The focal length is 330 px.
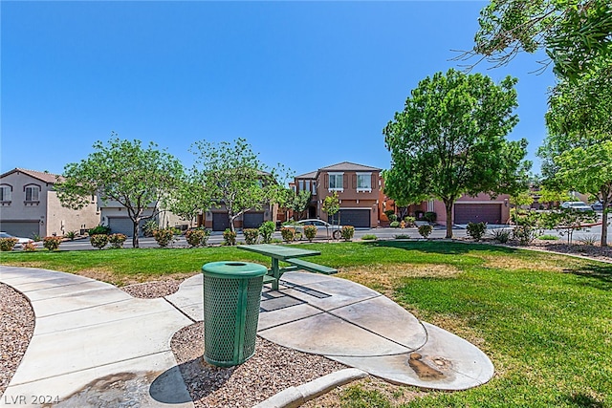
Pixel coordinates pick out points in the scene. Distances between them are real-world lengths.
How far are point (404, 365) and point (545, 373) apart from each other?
1.49 metres

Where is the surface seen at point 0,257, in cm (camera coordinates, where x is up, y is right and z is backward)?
(-203, -1156, -1245)

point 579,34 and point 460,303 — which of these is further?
point 460,303

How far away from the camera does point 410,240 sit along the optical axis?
63.5 feet

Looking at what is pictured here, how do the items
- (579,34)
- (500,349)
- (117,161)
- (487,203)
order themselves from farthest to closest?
(487,203) → (117,161) → (500,349) → (579,34)

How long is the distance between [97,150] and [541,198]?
2503cm

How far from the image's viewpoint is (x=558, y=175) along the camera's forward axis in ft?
46.9

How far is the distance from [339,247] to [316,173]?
25949mm

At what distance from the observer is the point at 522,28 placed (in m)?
2.83

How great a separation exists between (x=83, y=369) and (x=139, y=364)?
54 cm

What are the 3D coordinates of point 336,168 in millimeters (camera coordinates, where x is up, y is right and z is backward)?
(3919, 3336, -36438)

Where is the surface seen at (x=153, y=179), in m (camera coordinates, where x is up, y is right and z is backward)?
(1.39, -8.51, -18.36)

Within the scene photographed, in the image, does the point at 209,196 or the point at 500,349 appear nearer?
the point at 500,349

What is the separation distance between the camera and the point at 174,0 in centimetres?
966

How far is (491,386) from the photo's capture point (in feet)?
10.8

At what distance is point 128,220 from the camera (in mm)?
33344

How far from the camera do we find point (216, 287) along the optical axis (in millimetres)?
3299

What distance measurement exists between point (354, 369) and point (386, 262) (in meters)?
7.47

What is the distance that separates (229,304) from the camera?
3318mm

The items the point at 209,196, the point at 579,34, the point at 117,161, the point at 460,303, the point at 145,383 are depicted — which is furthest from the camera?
the point at 209,196

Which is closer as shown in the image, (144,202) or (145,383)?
(145,383)

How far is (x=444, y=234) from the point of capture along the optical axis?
2512cm

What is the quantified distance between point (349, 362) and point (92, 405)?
248 cm
